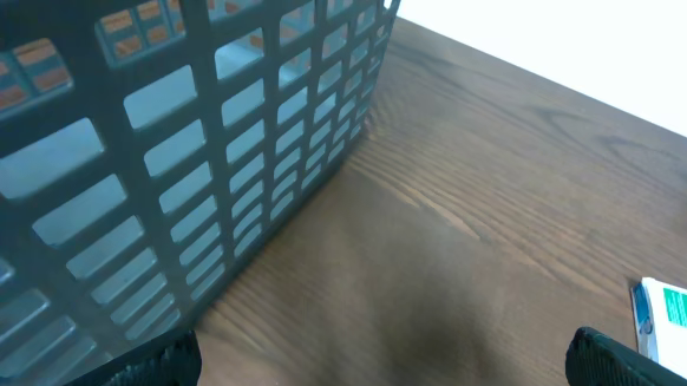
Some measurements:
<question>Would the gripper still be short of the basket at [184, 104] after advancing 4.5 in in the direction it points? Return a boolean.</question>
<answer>False</answer>
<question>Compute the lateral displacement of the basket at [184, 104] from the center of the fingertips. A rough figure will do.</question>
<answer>7 cm to the left.</answer>
